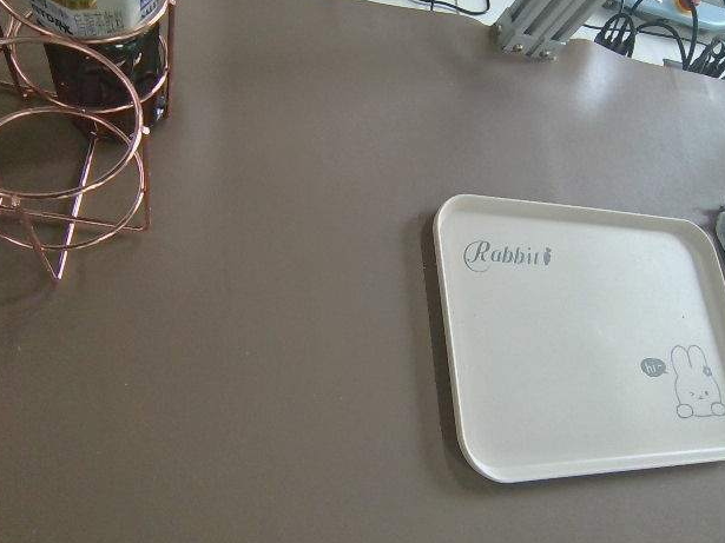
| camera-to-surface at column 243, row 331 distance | 14.1 inches |
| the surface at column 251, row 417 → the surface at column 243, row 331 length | 2.2 inches |
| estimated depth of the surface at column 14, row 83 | 13.5 inches |
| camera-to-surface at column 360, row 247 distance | 16.1 inches |
